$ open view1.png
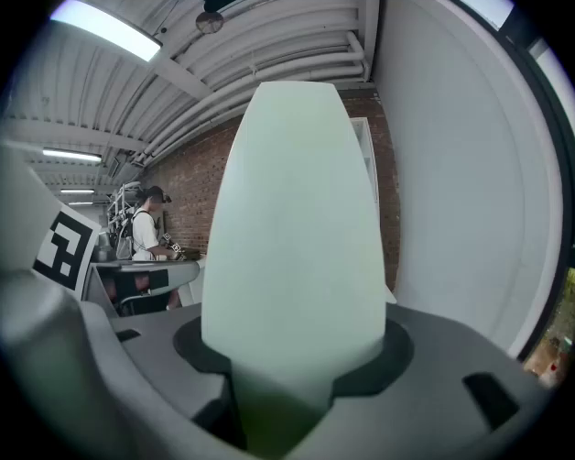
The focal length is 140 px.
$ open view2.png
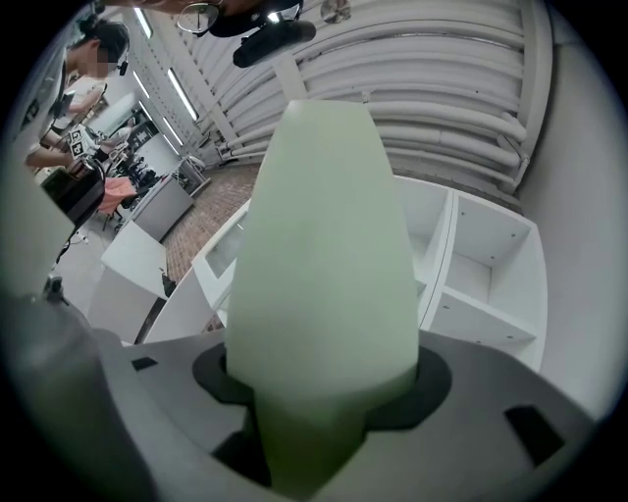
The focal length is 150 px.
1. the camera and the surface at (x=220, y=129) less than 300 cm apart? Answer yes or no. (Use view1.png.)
Yes
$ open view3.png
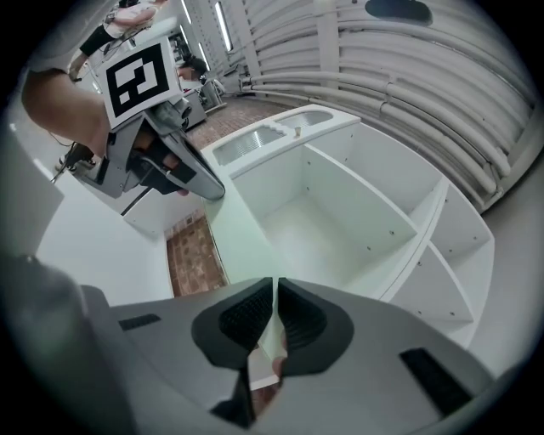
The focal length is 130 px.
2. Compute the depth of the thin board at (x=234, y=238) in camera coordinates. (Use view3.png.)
Its depth is about 14.0 cm.
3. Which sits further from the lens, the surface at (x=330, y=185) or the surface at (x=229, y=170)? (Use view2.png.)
It's the surface at (x=229, y=170).
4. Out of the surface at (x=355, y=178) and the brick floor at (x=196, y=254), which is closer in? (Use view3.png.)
The surface at (x=355, y=178), it seems.
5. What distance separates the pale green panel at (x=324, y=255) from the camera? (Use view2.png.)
That's 5.9 cm.
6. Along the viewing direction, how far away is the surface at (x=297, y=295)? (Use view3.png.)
Depth: 7.8 cm.
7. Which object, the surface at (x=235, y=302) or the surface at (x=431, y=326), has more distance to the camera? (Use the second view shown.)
The surface at (x=431, y=326) is the farther one.
